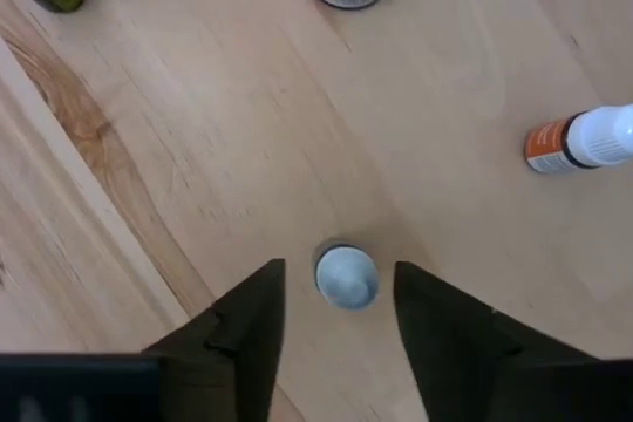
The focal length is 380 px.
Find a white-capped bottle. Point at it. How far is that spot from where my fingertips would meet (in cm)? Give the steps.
Where the fingertips would meet: at (347, 280), depth ≈ 11.0 cm
White-capped bottle: at (607, 135), depth ≈ 10.7 cm
Ahead = object depth − fingertip depth = 10.7 − 11.0 = -0.3 cm
Right of the fingertips ≈ 7.4 cm
Down from the fingertips ≈ -4.2 cm
Straight-line distance = √(ahead² + right² + down²) = √((-0.3)² + 7.4² + (-4.2)²) = 8.5 cm
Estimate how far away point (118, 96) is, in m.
0.144
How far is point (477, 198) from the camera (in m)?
0.151
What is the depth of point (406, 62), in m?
0.146
